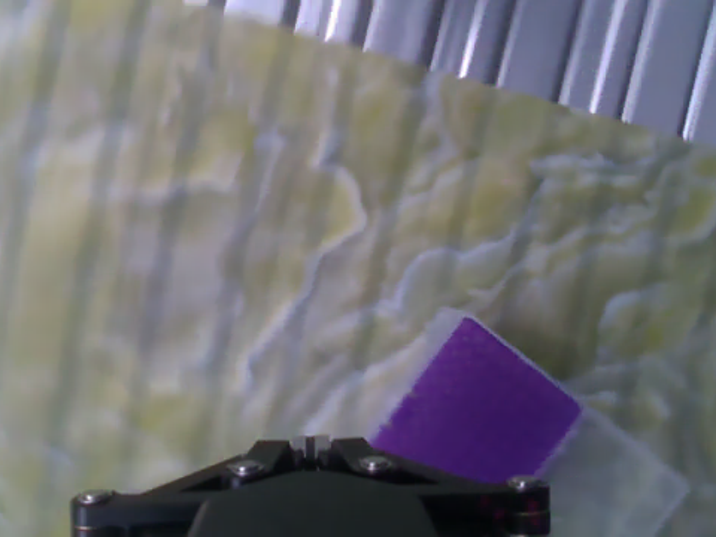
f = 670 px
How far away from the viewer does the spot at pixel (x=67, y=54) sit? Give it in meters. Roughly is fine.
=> About 0.35 meters.
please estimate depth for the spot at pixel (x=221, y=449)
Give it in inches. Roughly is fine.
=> It's about 15 inches away.
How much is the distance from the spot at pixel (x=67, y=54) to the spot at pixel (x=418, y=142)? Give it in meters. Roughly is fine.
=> roughly 0.20 meters
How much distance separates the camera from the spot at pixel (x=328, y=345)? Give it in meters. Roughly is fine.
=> It's about 0.38 meters away.
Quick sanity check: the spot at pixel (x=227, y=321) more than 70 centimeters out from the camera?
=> No.
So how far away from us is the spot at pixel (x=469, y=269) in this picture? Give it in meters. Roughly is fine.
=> I'd estimate 0.39 meters.
